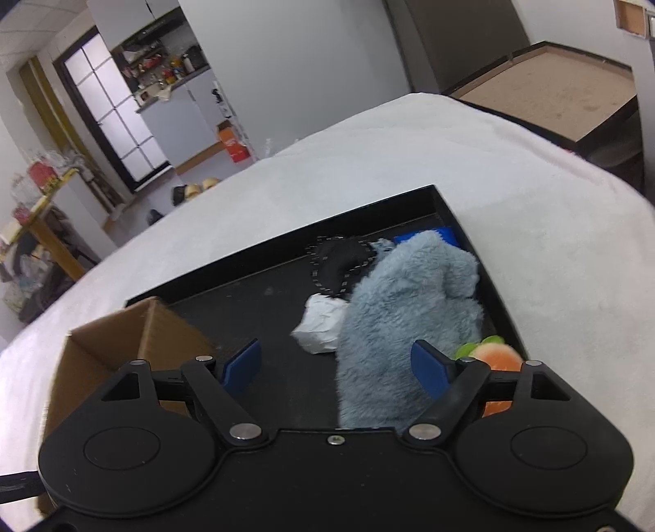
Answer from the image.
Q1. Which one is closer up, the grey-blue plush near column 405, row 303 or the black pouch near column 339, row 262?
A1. The grey-blue plush is nearer.

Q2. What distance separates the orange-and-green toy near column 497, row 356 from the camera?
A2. Around 5.7 in.

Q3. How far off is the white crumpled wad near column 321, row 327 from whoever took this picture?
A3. Somewhere near 8.5 in.

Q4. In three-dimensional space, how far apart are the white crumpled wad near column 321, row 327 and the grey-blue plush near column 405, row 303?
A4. The distance is about 3.1 in.

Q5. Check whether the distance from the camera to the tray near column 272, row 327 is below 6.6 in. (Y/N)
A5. N.

